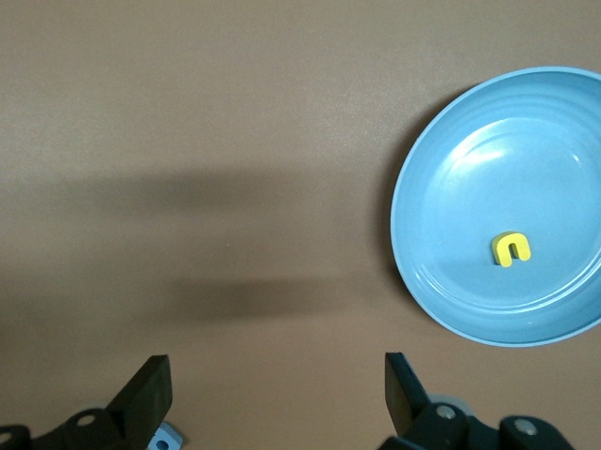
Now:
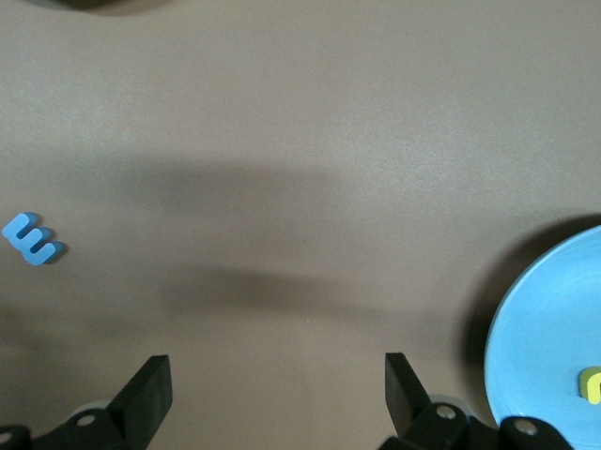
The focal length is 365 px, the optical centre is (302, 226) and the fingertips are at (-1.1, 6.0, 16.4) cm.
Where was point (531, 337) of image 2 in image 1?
[438, 217]
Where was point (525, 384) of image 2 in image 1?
[443, 264]
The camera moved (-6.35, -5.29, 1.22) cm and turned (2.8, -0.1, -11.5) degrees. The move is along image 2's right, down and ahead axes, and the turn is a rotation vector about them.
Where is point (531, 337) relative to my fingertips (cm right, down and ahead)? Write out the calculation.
In image 1: (438, 217)
Lens distortion: small
With the camera's turn undone = (438, 217) rotated by (-2.8, 0.1, 11.5) degrees = (436, 262)
Parallax in x = 436 − 531 = -95 px
Pixels from centre = 436 − 302 = 134 px
Depth = (focal length × move right − pixels from centre × move ahead) / parallax = (365 × (-6.35) − 134 × 1.22) / (-95) = (-2317.75 − 163.48) / (-95) = -2481.23 / (-95) = 26.1 cm
Right of the camera ≈ 16.6 cm
Down from the camera ≈ 8.1 cm
From the fingertips = (right, down, depth) − fingertips = (16.6, 8.1, 26.1) − (-1.1, 6.0, 16.4) = (17.7, 2.1, 9.7) cm
Between the fingers? no
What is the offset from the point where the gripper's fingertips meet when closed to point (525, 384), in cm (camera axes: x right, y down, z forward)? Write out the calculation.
In image 1: (443, 264)
Lens distortion: small
With the camera's turn undone = (443, 264) rotated by (-2.8, 0.1, 11.5) degrees = (433, 310)
Parallax in x = 433 − 525 = -92 px
Pixels from centre = 433 − 302 = 131 px
Depth = (focal length × move right − pixels from centre × move ahead) / parallax = (365 × (-6.35) − 131 × 1.22) / (-92) = (-2317.75 − 159.82) / (-92) = -2477.57 / (-92) = 26.9 cm
Right of the camera ≈ 16.6 cm
Down from the camera ≈ 11.9 cm
From the fingertips = (right, down, depth) − fingertips = (16.6, 11.9, 26.9) − (-1.1, 6.0, 16.4) = (17.7, 5.9, 10.5) cm
Between the fingers? no
